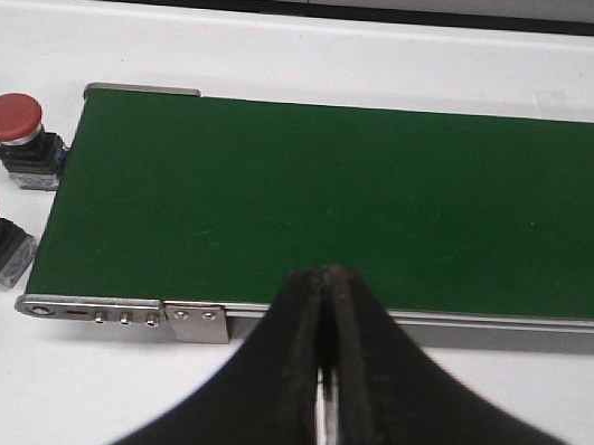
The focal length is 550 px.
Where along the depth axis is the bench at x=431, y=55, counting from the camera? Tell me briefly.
Looks like 50.7 centimeters.

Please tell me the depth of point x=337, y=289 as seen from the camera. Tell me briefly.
Close to 10.0 centimeters.

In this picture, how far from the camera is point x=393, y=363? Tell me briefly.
The depth is 7.5 centimeters.

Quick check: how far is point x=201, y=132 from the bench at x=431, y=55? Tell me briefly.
roughly 25.3 centimeters

